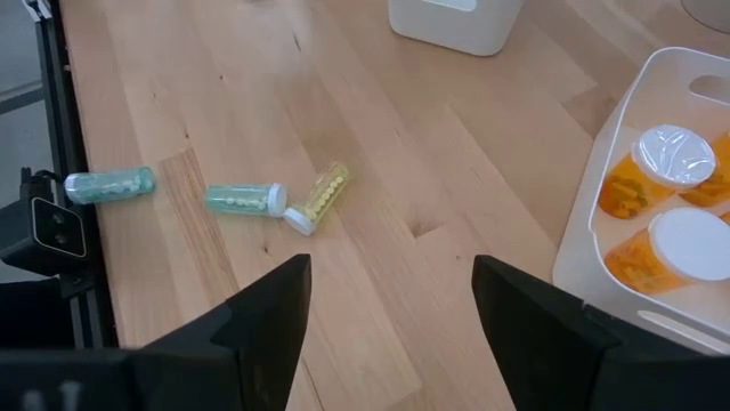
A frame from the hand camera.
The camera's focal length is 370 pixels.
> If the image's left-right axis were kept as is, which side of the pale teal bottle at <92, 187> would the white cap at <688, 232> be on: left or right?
right
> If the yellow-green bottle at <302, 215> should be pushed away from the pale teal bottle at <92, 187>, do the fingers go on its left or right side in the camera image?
left
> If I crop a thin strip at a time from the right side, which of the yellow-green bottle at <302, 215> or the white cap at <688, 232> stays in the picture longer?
the yellow-green bottle
